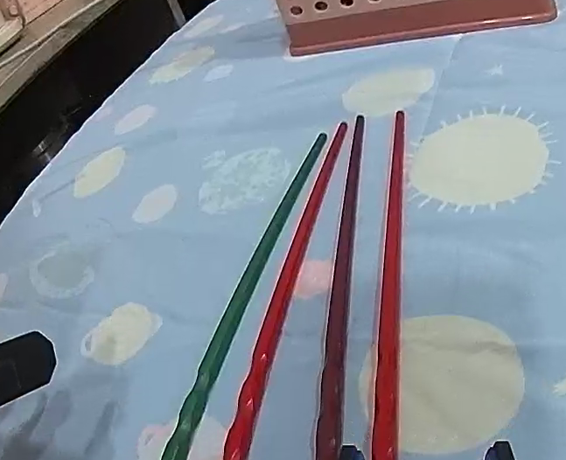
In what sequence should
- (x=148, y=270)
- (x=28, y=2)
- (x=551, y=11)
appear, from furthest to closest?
(x=28, y=2) → (x=551, y=11) → (x=148, y=270)

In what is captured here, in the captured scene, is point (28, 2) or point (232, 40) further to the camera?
point (28, 2)

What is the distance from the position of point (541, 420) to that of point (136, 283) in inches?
7.67

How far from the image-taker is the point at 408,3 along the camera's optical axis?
12.69 inches

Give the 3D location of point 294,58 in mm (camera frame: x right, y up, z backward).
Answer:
(3, 123, -376)

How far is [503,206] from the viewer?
0.199 m

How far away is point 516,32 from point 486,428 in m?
0.250

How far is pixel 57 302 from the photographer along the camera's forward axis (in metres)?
0.282

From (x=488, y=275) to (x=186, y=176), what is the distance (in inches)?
7.45

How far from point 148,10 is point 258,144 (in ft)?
1.770

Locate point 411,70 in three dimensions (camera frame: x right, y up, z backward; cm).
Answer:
(7.0, 9.4, -30.1)

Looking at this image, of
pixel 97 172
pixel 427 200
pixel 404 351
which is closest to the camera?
pixel 404 351

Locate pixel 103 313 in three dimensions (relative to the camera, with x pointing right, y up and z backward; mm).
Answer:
(-90, -37, -255)

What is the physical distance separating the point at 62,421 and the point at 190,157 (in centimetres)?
16.8

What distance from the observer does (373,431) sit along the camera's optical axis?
15.6 cm

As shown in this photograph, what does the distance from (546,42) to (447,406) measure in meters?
0.229

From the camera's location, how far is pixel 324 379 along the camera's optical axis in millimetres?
176

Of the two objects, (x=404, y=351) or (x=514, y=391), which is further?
(x=404, y=351)

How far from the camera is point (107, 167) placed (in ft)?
1.214

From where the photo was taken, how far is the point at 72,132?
0.709m

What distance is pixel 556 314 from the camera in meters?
0.158

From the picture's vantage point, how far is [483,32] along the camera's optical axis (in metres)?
0.307

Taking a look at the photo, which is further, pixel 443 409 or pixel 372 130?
pixel 372 130
